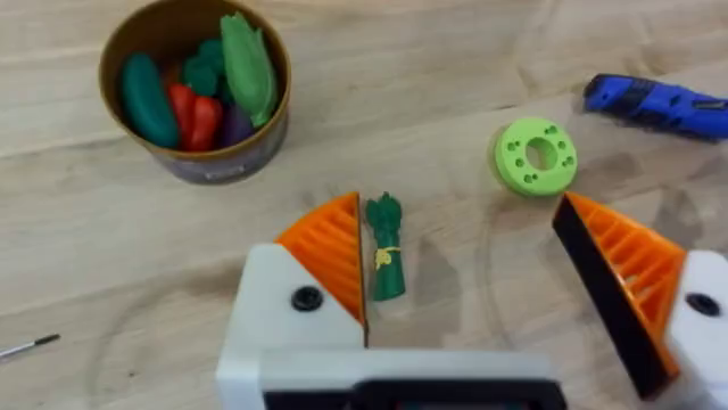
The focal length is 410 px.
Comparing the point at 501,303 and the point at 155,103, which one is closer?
the point at 155,103

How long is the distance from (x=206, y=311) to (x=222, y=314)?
0.047 feet

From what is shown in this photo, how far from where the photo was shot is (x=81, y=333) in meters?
0.347

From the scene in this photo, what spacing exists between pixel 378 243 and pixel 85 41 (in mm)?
377

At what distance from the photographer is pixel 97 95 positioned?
0.424 meters

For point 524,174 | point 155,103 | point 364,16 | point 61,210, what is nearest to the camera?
point 155,103

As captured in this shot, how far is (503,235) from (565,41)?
30.6 centimetres

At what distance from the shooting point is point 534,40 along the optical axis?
55.3 cm

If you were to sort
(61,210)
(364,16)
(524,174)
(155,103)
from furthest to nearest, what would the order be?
(364,16) > (524,174) > (61,210) > (155,103)

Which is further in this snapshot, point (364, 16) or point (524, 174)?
point (364, 16)

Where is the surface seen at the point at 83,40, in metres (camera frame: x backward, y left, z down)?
(-0.441, 0.296, -0.180)

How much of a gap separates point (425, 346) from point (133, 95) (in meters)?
0.337

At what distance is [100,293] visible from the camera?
1.180 ft

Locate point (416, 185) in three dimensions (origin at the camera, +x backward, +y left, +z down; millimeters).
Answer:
(-450, -61, -26)

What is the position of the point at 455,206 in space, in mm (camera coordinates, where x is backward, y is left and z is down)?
(-449, -103, -3)

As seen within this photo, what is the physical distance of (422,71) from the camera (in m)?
0.504

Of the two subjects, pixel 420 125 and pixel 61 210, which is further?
pixel 420 125

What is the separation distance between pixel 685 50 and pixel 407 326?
57.9 cm

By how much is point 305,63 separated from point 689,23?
1.919ft

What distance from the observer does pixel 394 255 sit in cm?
39.3

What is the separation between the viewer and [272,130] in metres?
0.348

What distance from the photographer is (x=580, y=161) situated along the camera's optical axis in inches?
19.62

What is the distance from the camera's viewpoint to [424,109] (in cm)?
48.4
